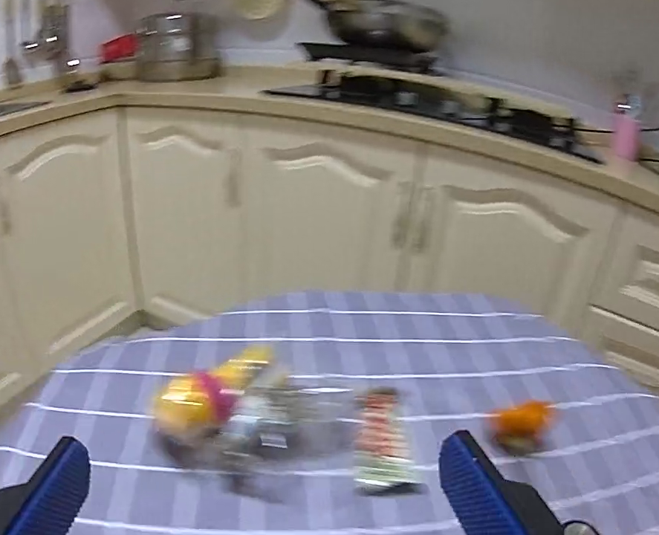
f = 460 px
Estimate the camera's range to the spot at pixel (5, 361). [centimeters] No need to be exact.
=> 93 centimeters
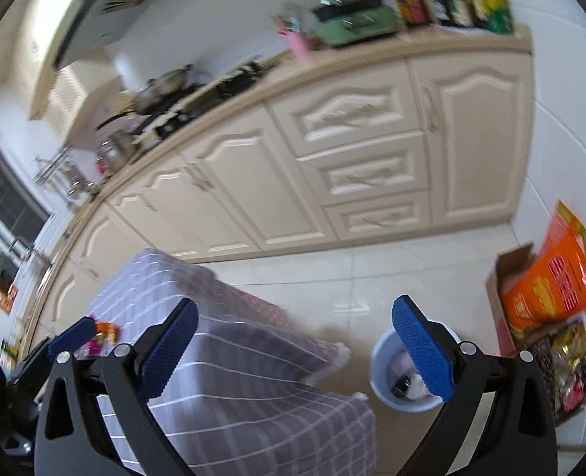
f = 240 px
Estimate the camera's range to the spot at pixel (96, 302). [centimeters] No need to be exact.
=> 43 centimeters
